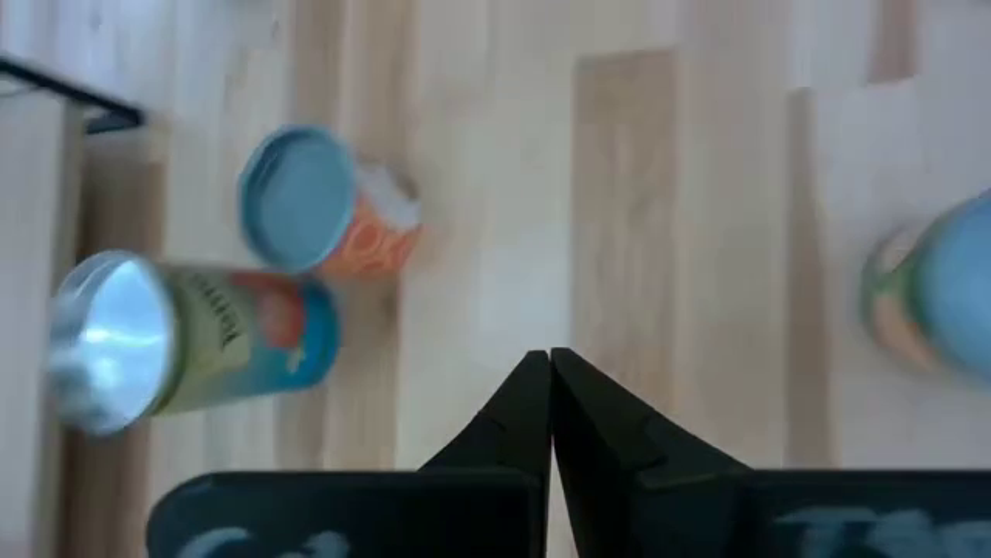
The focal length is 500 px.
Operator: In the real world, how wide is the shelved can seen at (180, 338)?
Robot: The breadth of the shelved can seen at (180, 338) is about 60 millimeters.
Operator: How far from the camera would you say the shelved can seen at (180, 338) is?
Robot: Looking through the camera, the shelved can seen at (180, 338) is about 186 millimeters away.
